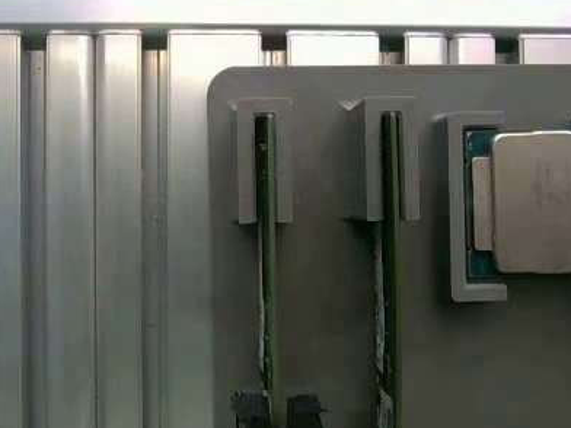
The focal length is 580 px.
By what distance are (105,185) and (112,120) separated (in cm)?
2.2

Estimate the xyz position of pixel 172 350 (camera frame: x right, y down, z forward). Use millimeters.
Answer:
(-37, 45, 188)

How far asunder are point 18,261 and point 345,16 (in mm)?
137

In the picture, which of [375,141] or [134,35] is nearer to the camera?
[375,141]

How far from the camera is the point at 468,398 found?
190 mm

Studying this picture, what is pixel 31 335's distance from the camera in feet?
0.615

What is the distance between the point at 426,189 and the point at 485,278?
3.3 cm

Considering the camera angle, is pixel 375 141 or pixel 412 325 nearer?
pixel 375 141

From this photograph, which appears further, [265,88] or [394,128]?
[265,88]

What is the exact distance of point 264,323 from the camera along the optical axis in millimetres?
176

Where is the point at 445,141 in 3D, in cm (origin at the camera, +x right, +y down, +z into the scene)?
(4.9, -2.2, 18.0)

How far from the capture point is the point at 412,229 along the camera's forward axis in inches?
7.34

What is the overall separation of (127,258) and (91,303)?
19 millimetres

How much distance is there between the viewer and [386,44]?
0.198 m

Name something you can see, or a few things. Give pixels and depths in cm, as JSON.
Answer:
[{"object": "grey holder", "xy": [544, 396], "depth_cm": 19.3}, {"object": "ram", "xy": [264, 264], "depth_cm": 17.1}, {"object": "processor chip", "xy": [552, 200], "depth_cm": 17.8}]

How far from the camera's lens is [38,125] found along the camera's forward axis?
188 millimetres

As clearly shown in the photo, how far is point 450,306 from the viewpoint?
0.188m

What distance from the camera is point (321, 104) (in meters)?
0.185
